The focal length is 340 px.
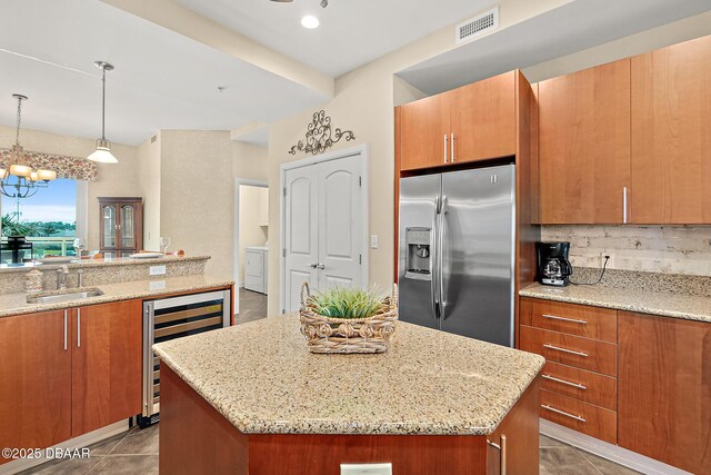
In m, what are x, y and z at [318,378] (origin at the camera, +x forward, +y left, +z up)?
(0.89, 0.10, -0.37)

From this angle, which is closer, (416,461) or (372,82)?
(416,461)

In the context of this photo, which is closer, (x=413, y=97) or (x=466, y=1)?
(x=466, y=1)

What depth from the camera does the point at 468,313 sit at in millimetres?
2316

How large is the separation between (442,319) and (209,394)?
1905 mm

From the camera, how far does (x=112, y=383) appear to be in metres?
2.08

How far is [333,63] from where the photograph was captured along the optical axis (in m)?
3.08

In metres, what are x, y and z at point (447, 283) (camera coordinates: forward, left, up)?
(2.41, -0.65, -0.32)

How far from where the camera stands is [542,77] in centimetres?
273

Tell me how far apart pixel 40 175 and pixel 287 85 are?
345cm

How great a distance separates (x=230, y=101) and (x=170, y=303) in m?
2.21

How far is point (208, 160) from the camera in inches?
201

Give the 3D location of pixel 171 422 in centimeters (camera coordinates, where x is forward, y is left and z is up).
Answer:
(106, 58, -58)

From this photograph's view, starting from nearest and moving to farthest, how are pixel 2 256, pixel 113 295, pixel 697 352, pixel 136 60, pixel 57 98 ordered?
pixel 697 352 < pixel 113 295 < pixel 136 60 < pixel 57 98 < pixel 2 256

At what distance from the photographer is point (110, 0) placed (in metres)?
1.96

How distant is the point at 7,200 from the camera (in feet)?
15.7

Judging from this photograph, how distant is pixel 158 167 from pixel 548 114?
5.01 m

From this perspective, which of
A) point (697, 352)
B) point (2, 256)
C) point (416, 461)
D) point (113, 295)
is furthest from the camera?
point (2, 256)

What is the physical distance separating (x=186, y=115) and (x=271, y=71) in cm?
215

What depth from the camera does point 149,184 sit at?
5.33m

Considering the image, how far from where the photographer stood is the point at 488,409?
0.74m

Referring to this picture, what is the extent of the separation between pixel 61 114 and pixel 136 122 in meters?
0.79
